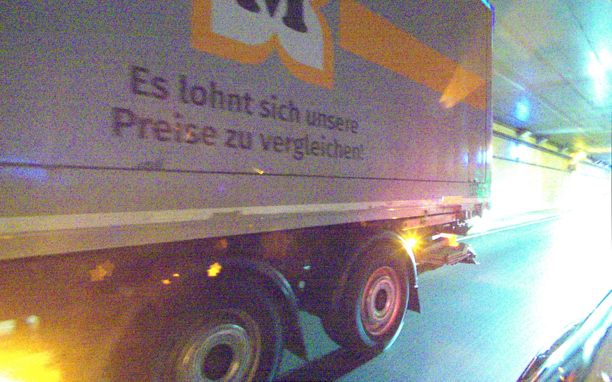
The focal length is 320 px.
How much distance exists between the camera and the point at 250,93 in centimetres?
179

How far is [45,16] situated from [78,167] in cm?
56

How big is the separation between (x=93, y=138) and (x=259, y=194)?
32.3 inches

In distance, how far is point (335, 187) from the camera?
238 cm

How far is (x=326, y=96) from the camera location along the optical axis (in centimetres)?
221

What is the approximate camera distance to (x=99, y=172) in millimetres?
1295

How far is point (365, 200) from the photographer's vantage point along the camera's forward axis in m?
2.46

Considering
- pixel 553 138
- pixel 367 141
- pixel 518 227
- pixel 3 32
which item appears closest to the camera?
pixel 3 32

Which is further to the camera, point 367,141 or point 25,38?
point 367,141

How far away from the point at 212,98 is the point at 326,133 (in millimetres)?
894

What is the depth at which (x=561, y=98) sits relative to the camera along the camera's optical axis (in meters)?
11.6

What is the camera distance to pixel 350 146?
2361 millimetres

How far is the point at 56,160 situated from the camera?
123 centimetres

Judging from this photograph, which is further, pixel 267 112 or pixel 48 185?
pixel 267 112

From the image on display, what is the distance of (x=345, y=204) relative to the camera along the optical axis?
240 cm

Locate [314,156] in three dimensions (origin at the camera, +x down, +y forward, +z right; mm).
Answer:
(-205, 2144, 84)

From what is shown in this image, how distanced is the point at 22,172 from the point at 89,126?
0.29 m

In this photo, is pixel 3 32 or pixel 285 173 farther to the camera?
pixel 285 173

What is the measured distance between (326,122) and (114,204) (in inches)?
54.1

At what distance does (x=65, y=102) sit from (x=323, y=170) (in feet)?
4.91

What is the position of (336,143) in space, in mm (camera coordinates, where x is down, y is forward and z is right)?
(-293, 2208, 243)

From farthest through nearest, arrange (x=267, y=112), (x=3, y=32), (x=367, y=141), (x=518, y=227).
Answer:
(x=518, y=227), (x=367, y=141), (x=267, y=112), (x=3, y=32)

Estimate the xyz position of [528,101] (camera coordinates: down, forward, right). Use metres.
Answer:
(-3.17, 12.13, 8.67)
